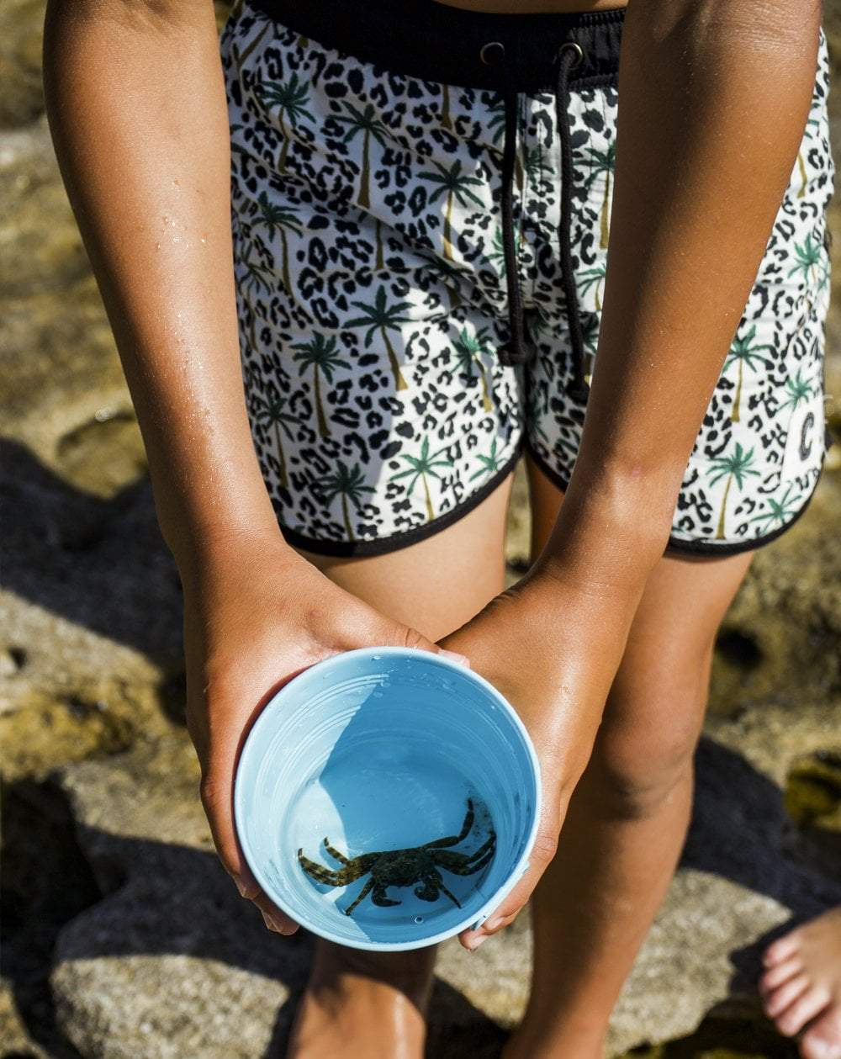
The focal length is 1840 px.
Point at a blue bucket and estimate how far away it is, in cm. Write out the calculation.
Position in the image: (387, 797)
Edge pixels: (236, 821), (537, 776)
Size in pixels = √((537 − 236)² + (821 − 776)²) = 304 px
True size ≈ 12.3 cm
Depth = focal length × true size / size in pixels = 1840 × 12.3 / 304 = 74.4 cm
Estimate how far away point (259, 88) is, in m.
0.824
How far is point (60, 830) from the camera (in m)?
1.115
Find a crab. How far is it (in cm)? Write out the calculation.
Position in the image: (404, 866)
Edge pixels: (310, 877), (493, 854)
Size in pixels = √((493 − 310)² + (877 − 854)²) = 184 px
True size ≈ 7.6 cm
Depth = focal length × true size / size in pixels = 1840 × 7.6 / 184 = 76.0 cm
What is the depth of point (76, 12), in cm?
76.1
